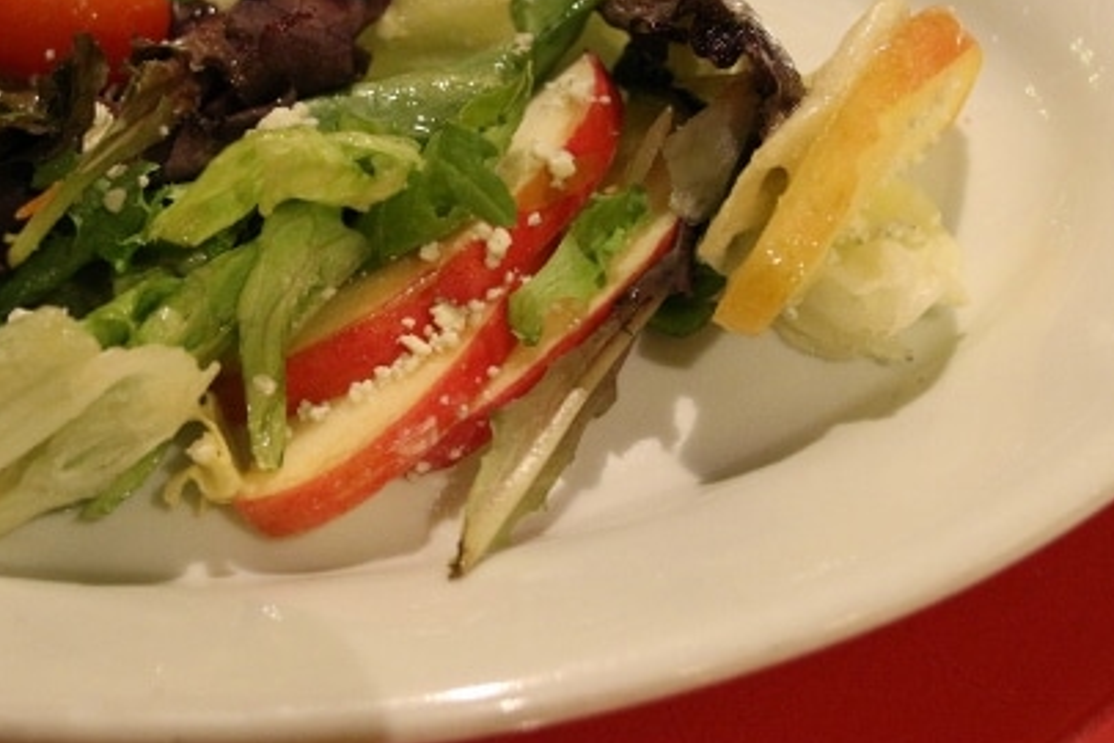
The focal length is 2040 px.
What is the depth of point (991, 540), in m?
0.200
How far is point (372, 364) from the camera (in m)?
0.231
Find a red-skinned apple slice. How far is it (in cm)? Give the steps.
Position in the image: (468, 254)
Opposite edges: (292, 408), (620, 103)
Size in pixels = √((620 - 292)² + (408 - 103)²) = 448 px
Physical size ≈ 5.2 cm
Depth = focal length · physical size / size in pixels = 2040 · 5.2 / 448 = 23.7 cm
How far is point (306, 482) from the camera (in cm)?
22.4
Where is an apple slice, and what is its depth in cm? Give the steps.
Position in the image: (430, 400)
Opposite edges: (248, 521), (678, 229)
Size in pixels = √((678 - 248)² + (521 - 229)²) = 520 px
Physical size ≈ 5.8 cm
Depth = focal length · physical size / size in pixels = 2040 · 5.8 / 520 = 22.8 cm
